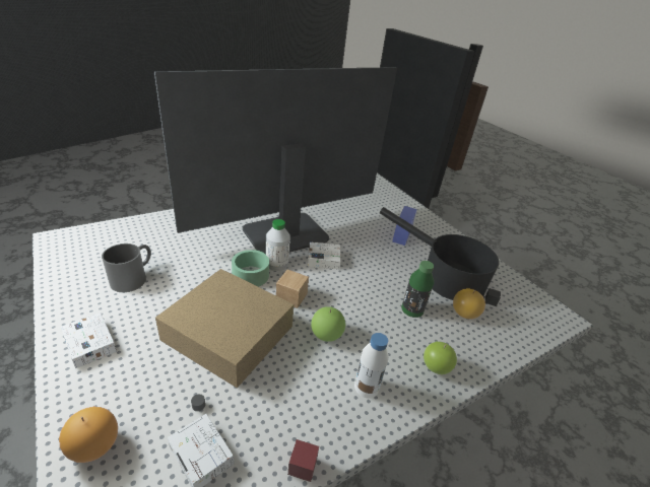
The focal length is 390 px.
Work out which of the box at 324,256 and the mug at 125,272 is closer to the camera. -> mug
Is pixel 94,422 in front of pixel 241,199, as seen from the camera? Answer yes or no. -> Yes.
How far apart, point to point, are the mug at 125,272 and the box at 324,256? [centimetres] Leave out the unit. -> 47.5
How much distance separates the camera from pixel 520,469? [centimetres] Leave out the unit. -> 156.0
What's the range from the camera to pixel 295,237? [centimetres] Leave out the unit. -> 113.2
